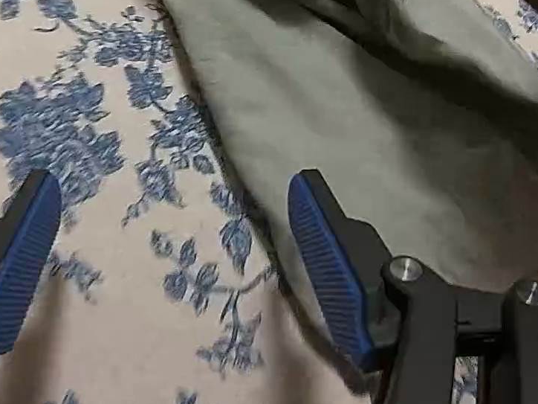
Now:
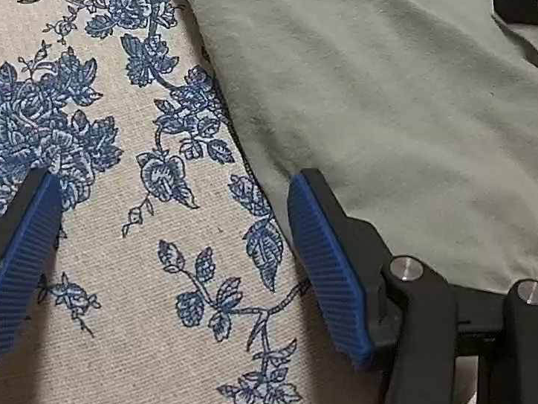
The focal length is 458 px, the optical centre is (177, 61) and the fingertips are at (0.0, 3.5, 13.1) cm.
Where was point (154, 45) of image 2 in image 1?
[152, 76]
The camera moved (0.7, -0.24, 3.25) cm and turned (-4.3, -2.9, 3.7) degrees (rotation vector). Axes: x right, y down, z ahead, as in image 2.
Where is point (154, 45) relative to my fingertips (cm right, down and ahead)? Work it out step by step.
In image 1: (152, 76)
Lens distortion: small
Without the rotation = (152, 76) rotated by (4.3, 2.9, -3.7) degrees = (175, 42)
Parallax in x = 175 - 154 = 21 px
Pixels from centre = 175 - 177 = -2 px
Depth = (focal length * move right - pixels from centre * move ahead) / parallax = (458 * 0.7 - (-2) * 3.25) / 21 = (320.6 - (-6.5)) / 21 = 327.1 / 21 = 15.6 cm
Right of the camera = (x - centre x) * depth / focal length = (154 - 177) * 15.6 / 458 = -0.8 cm
Down from the camera = (y - centre y) * depth / focal length = (45 - 61) * 15.6 / 458 = -0.5 cm
From the fingertips = (right, down, depth) - fingertips = (-0.8, -0.5, 15.6) - (0.0, 3.5, 13.1) = (-0.8, -4.0, 2.5) cm
If I closed now, would that point be between the fingertips? no
